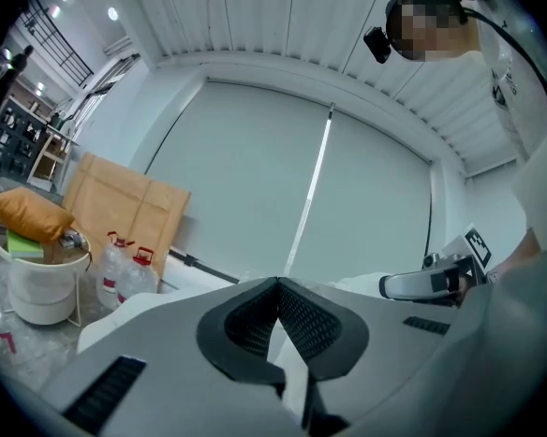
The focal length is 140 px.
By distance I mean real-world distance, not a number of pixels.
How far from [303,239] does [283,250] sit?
214 millimetres

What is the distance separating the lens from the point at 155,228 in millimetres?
931

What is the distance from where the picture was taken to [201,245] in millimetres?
1221

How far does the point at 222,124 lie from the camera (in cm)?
136.1

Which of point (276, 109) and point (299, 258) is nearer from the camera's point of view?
point (299, 258)

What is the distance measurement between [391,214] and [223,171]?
1889 millimetres

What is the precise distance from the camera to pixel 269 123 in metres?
1.38

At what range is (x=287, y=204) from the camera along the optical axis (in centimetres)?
129.3

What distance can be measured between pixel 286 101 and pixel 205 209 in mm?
1591

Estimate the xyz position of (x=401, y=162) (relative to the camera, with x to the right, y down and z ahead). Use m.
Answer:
(1.708, -0.726, 1.408)

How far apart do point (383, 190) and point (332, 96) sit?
1.32m

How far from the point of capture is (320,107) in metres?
1.44

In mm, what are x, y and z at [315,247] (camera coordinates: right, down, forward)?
(382, 271, 1265)

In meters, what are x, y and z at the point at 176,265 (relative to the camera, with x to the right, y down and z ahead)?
(-0.875, 0.434, 1.117)

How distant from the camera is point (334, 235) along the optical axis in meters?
1.28

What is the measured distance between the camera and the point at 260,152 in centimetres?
133.9

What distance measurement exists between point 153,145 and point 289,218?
1766 millimetres

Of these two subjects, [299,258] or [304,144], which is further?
[304,144]

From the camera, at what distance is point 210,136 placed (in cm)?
134.2

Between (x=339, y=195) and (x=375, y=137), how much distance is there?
105.5cm

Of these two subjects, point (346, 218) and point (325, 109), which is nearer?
point (346, 218)
